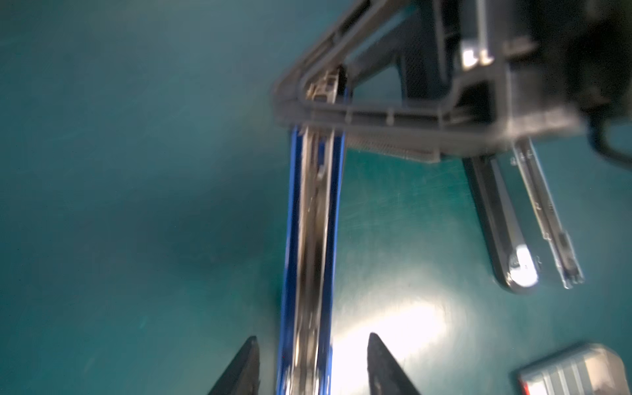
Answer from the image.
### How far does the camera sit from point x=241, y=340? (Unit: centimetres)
Approximately 16.3 cm.

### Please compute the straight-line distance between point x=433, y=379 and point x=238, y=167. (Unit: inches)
Close to 8.5 in.

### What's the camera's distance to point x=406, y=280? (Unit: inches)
6.9 in.

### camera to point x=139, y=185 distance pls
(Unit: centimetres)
15.9 cm, roughly.

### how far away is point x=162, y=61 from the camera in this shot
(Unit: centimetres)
About 16.3 cm from the camera.

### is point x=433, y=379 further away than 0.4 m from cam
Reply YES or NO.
NO.

